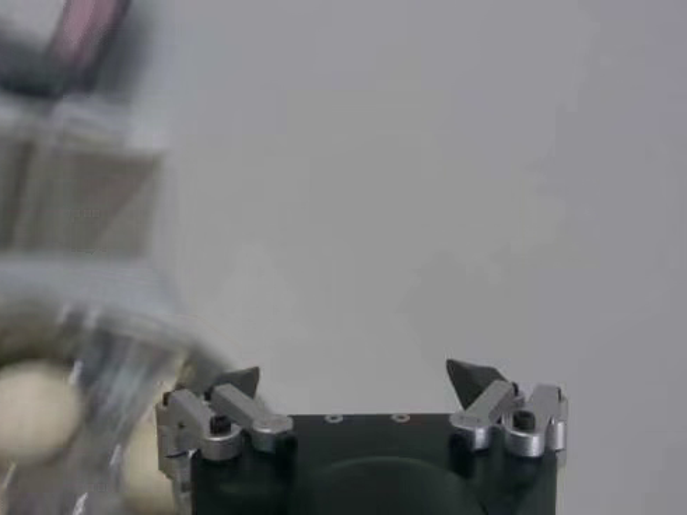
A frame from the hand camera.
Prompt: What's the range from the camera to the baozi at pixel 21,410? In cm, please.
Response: 34.8

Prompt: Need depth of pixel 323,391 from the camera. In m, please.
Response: 0.596

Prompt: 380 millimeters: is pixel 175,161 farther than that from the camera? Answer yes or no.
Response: Yes

